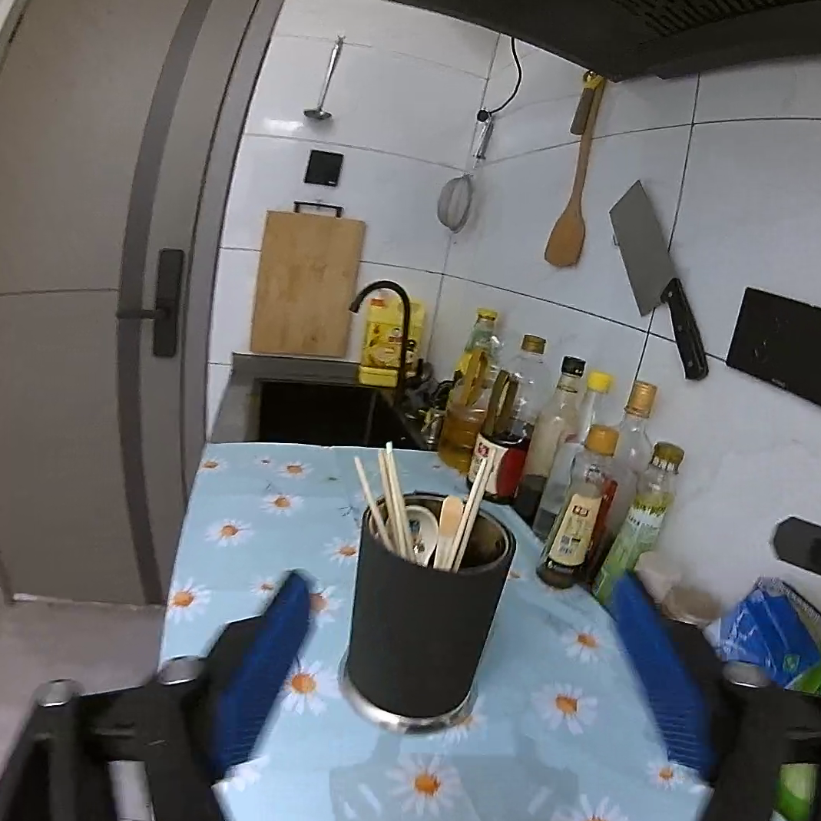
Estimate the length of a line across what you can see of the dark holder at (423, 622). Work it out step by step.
Actual size ≈ 9.8 cm
Edge pixels: (353, 608), (490, 627)
Apparent size = sqrt((490 - 353)^2 + (627 - 608)^2) = 138 px
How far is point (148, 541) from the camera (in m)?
1.23
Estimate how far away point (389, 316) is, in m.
1.16
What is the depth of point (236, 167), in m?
0.91
